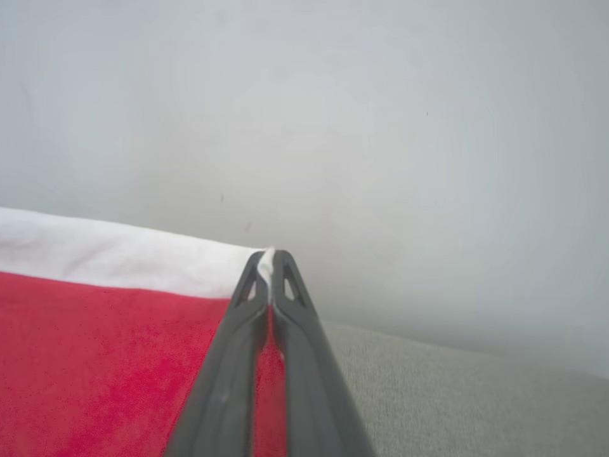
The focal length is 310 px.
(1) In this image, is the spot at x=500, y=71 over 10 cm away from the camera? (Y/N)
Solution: Y
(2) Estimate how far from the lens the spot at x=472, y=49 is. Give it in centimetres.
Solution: The camera is 26.5 cm from the spot at x=472, y=49.
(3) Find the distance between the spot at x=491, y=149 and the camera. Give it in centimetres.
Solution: Somewhere near 29.7 cm.
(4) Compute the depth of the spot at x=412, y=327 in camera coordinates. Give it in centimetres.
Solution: Roughly 40.5 cm.
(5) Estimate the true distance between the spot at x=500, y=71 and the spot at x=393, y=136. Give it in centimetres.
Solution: Approximately 9.4 cm.
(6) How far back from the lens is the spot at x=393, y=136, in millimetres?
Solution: It's roughly 304 mm from the lens.
